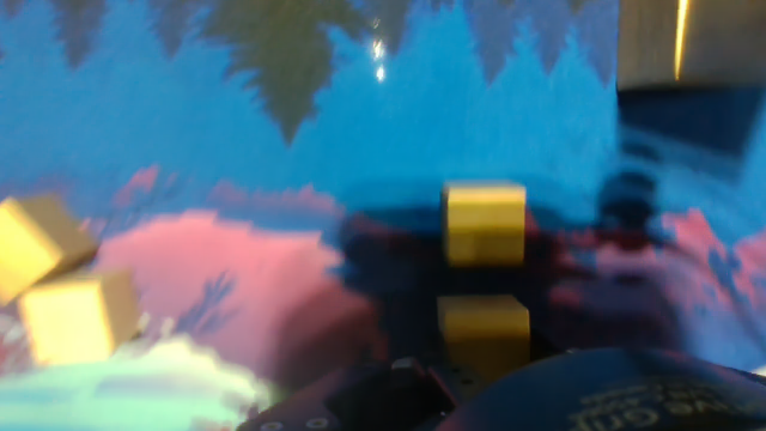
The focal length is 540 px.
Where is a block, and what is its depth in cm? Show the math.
Position in the image: (46, 247)
Edge pixels: (10, 198), (50, 276)
Size in pixels = √((50 - 10)² + (276 - 198)²) = 88 px
True size ≈ 3.3 cm
Depth = focal length × true size / size in pixels = 540 × 3.3 / 88 = 20.2 cm
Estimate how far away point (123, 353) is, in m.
0.244
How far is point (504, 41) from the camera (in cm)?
22.5
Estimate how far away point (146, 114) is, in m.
0.226
